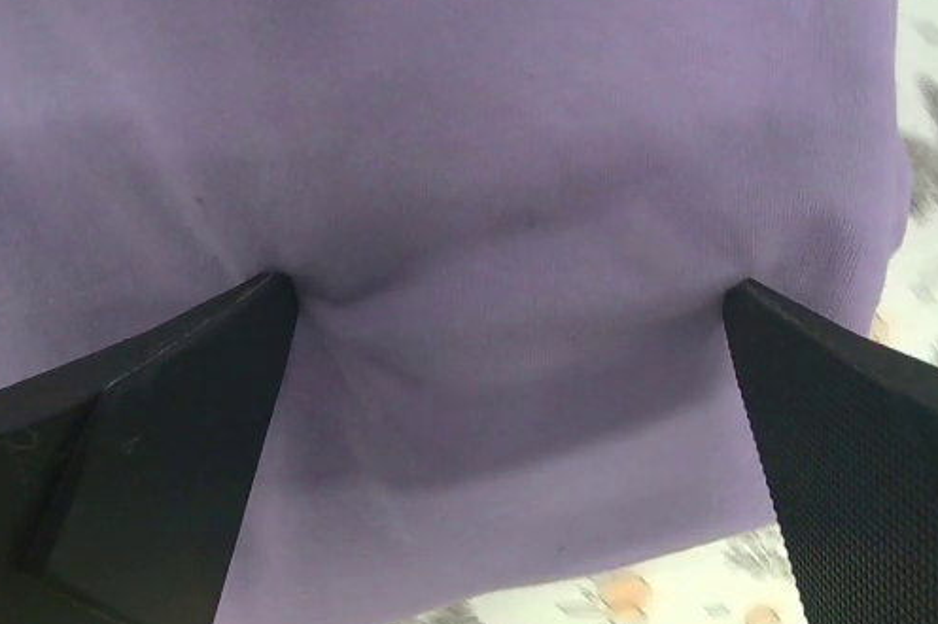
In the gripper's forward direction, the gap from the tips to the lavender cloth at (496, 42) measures 25 mm.
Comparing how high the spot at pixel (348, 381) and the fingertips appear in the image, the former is lower.
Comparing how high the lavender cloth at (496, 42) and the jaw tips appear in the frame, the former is higher.
